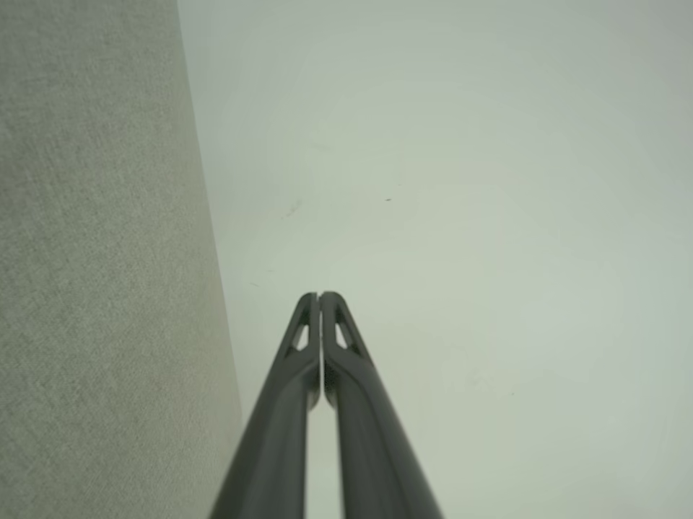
The spot at pixel [439, 307] sits 0.69 m from the camera.
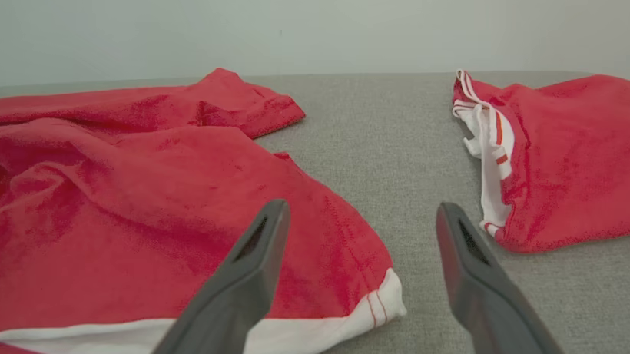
The spot at pixel [60, 256] sits 0.22 m from the camera.
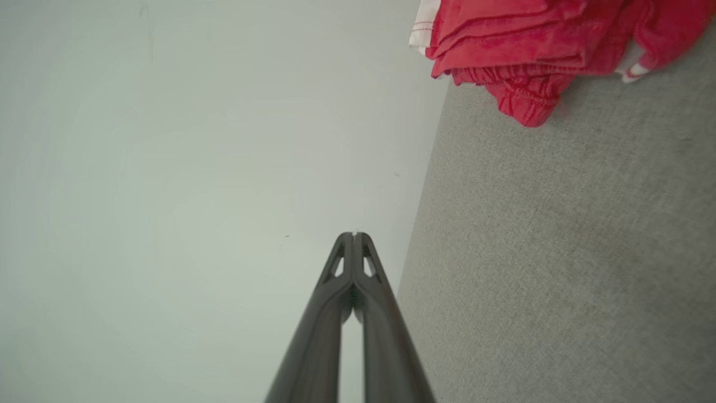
The spot at pixel [611, 297] sits 0.12 m from the camera.
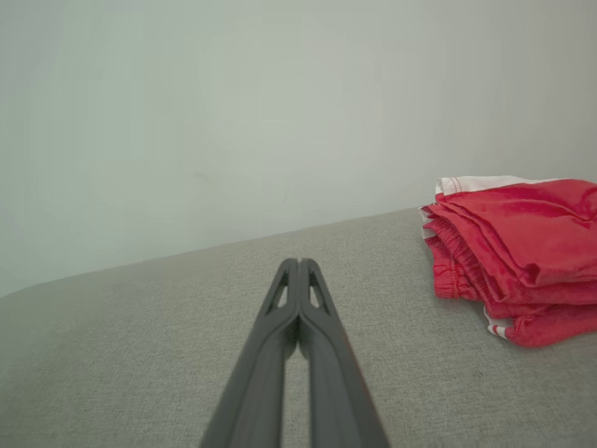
The spot at pixel [397, 350] sits 0.22 m from the camera.
